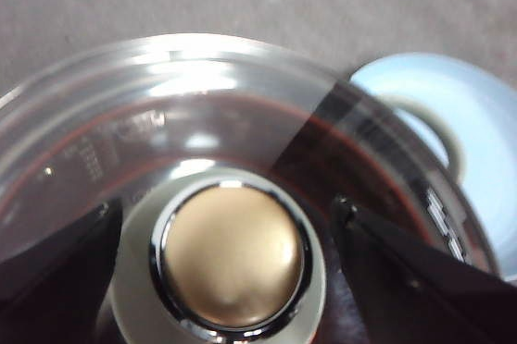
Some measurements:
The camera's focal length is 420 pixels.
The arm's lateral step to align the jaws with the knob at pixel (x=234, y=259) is 0.2 centimetres to the right.
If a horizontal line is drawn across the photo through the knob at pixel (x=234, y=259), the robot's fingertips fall above it.
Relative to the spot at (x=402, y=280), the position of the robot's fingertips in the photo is higher.
